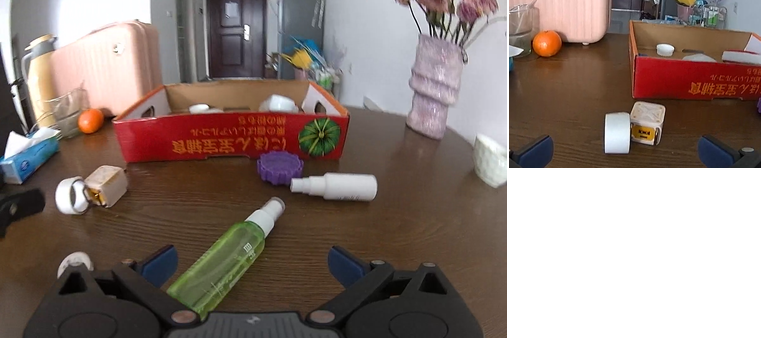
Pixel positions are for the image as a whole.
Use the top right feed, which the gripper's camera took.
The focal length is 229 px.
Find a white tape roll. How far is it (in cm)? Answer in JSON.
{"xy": [617, 133], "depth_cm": 22.7}
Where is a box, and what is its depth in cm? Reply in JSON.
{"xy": [713, 81], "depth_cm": 33.6}
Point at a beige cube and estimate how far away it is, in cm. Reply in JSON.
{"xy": [647, 127], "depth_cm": 25.4}
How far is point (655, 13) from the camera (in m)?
3.750
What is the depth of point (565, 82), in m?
0.385
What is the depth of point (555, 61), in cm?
46.2
